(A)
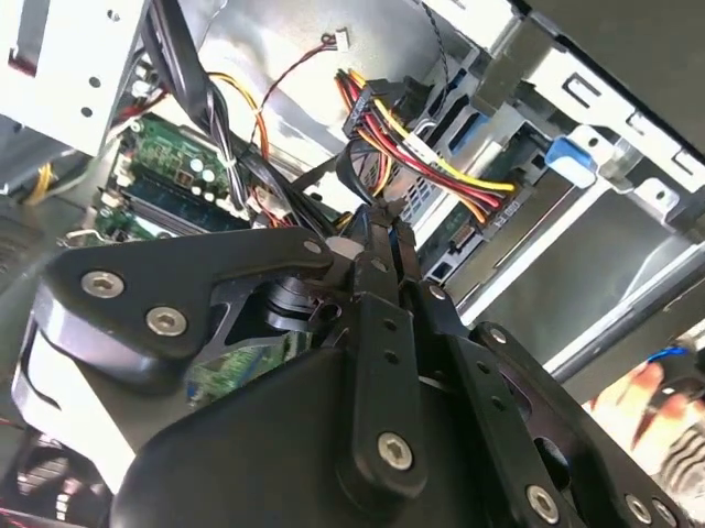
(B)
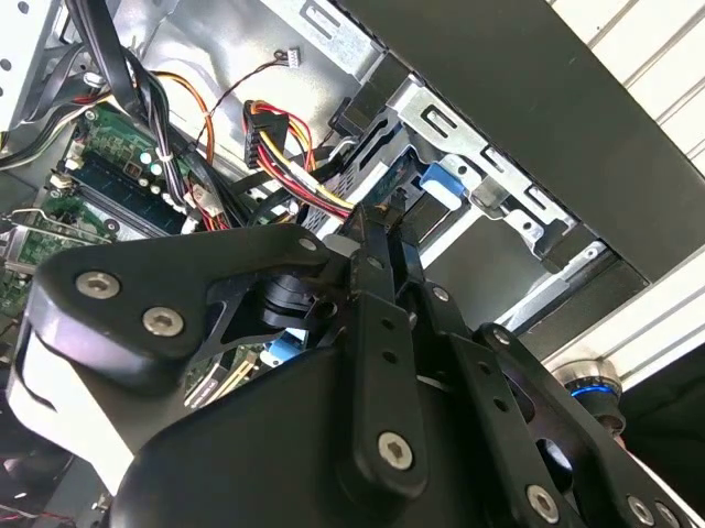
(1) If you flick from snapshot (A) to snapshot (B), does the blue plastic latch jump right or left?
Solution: left
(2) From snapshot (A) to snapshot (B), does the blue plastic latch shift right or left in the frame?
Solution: left
